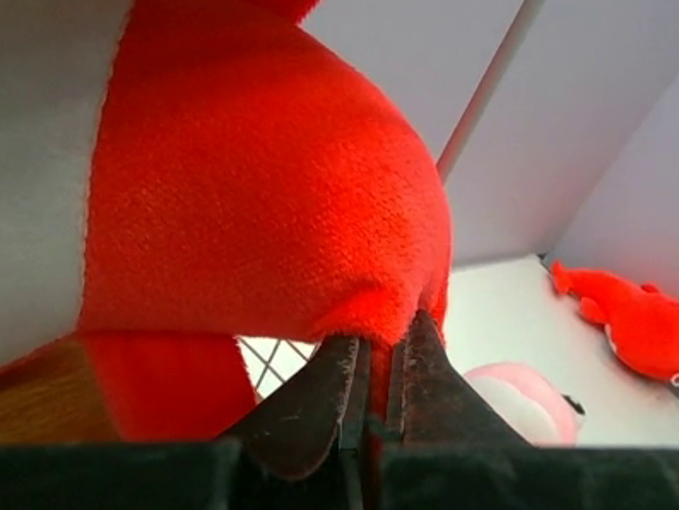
[request] what depth is point 524,88 at
[reply] 639 millimeters
[request] what depth is point 513,300 at
[reply] 802 millimeters
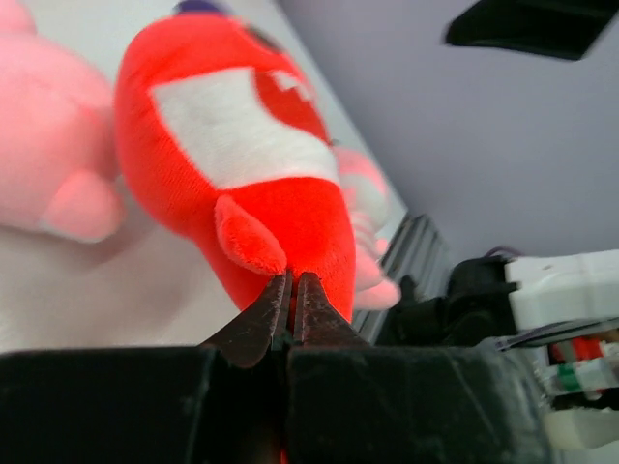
[request] what depth is point 520,84 at
[reply] 573 millimeters
[request] what depth is point 138,371 at
[reply] 32 millimeters
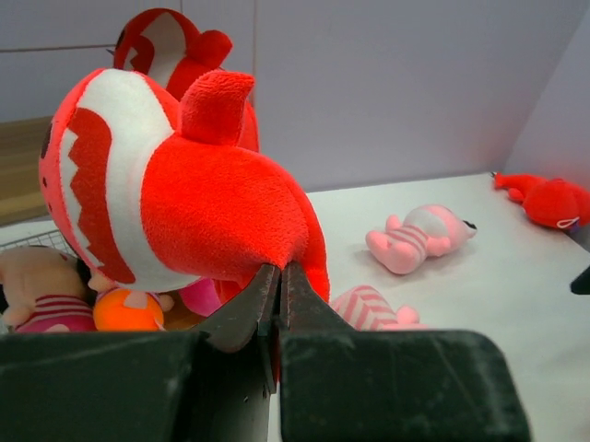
[request] what depth is point 381,262 at
[reply] 633 millimeters
[request] what depth is point 459,354 at
[reply] 32 millimeters
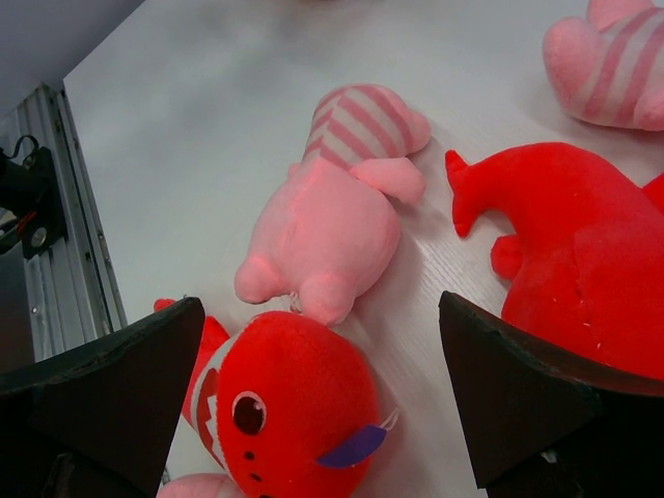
[request] what depth is point 343,334 at
[reply] 319 millimeters
[request] what depth is point 178,409 at
[reply] 127 millimeters
